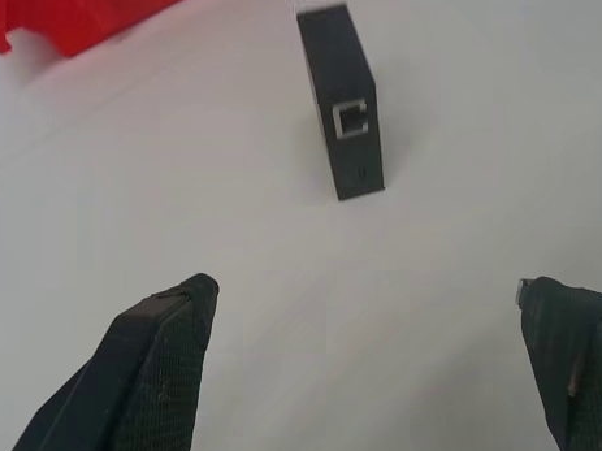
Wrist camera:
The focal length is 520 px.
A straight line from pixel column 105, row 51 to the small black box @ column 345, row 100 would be 194 millimetres long.
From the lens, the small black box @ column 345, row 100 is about 165 millimetres away.
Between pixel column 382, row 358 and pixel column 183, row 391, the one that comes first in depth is pixel column 183, row 391.
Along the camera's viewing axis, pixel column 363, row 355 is 143 millimetres out.
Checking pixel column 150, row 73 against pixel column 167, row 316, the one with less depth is pixel column 167, row 316.
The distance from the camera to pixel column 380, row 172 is 190 millimetres.
